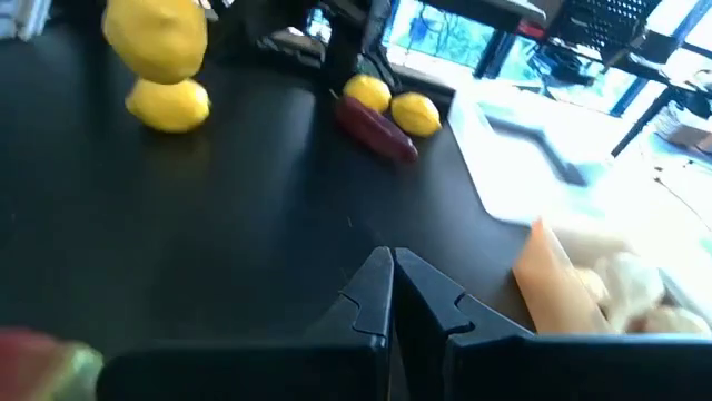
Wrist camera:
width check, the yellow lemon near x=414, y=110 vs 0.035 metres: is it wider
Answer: yes
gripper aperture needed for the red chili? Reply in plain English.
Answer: The red chili is roughly 0.042 metres across.
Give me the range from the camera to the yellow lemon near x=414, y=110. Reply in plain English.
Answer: The camera depth at the yellow lemon near x=414, y=110 is 0.489 metres.
